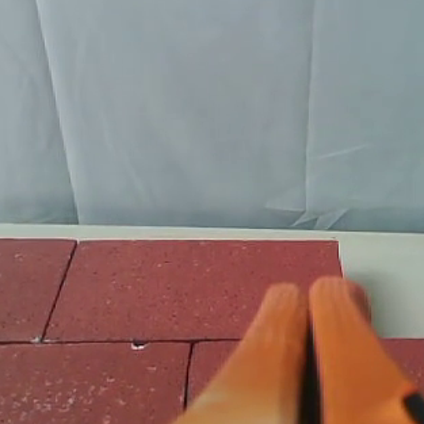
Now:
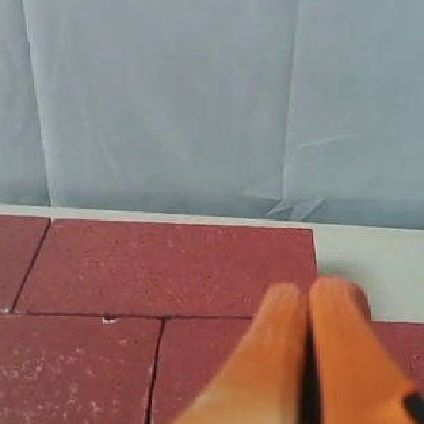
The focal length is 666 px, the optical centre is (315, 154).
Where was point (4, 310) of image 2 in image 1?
[35, 340]
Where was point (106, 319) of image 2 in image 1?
[135, 345]
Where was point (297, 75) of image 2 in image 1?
[316, 85]
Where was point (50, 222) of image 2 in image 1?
[76, 245]
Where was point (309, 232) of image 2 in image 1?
[334, 244]
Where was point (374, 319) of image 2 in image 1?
[404, 331]
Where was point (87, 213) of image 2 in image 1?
[112, 230]
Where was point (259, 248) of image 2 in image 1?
[285, 264]
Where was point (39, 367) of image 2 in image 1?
[72, 399]
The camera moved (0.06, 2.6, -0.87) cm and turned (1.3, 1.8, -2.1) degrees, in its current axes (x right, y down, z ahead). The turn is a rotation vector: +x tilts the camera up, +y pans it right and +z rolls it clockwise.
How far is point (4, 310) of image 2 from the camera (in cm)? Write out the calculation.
Same point in image 1: (35, 340)
Lens distortion: small
With the camera's turn undone = (35, 340) rotated by (-1.3, -1.8, 2.1) degrees = (1, 348)
Parallax in y = 348 − 310 = 38 px
Pixels from centre = 348 − 154 = 194 px
Depth = (focal length × move down − pixels from centre × move ahead) / parallax = (666 × 2.6 − 194 × (-0.87)) / 38 = (1731.6 − (-168.78)) / 38 = 1900.38 / 38 = 50.0 cm
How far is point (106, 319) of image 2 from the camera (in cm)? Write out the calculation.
Same point in image 1: (135, 345)
Lens distortion: small
With the camera's turn undone = (135, 345) rotated by (-1.3, -1.8, 2.1) degrees = (104, 356)
Parallax in y = 356 − 319 = 37 px
Pixels from centre = 356 − 154 = 202 px
Depth = (focal length × move down − pixels from centre × move ahead) / parallax = (666 × 2.6 − 202 × (-0.87)) / 37 = (1731.6 − (-175.74)) / 37 = 1907.34 / 37 = 51.5 cm
